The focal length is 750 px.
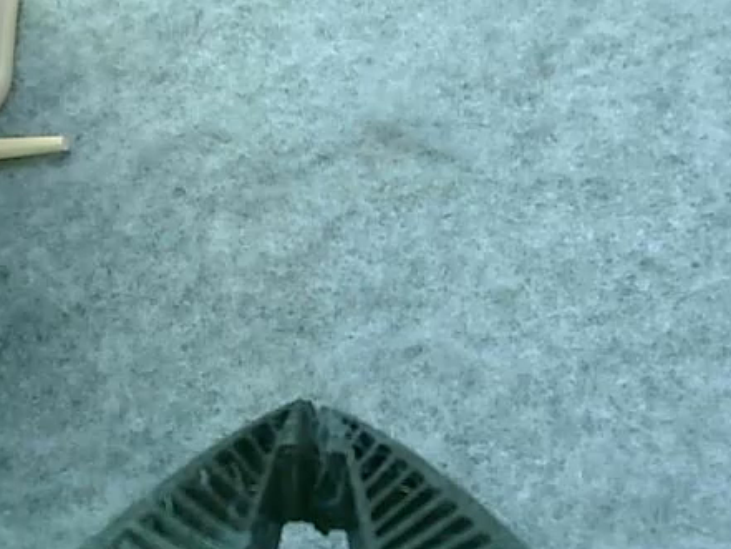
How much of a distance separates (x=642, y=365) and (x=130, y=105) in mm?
149

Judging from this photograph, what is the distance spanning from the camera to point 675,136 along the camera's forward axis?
7.68 inches

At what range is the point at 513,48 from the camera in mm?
210

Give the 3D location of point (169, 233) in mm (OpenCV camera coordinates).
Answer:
(-50, -11, 190)

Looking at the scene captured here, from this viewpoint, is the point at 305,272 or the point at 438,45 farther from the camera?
the point at 438,45

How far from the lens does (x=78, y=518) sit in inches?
6.35

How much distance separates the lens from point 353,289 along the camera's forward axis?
0.594ft

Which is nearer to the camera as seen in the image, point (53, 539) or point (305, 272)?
point (53, 539)

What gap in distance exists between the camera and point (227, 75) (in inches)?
8.28

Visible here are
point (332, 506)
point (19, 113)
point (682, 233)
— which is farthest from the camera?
point (19, 113)

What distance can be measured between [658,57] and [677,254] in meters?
0.061

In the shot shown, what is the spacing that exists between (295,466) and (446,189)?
10.0 centimetres

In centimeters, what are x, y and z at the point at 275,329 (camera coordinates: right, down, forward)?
(-2.1, 1.3, 17.8)

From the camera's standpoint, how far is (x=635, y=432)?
0.164 m

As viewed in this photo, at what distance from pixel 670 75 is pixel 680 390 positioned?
8.8cm

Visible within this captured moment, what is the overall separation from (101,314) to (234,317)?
3.2 centimetres

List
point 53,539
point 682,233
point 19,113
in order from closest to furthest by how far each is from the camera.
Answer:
point 53,539
point 682,233
point 19,113

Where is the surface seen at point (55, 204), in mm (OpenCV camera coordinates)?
(-81, -18, 195)

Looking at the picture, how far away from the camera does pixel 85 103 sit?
208mm

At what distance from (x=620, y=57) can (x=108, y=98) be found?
5.60 inches

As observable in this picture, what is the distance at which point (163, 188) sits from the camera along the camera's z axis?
0.195 metres

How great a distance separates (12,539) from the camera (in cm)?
16.0
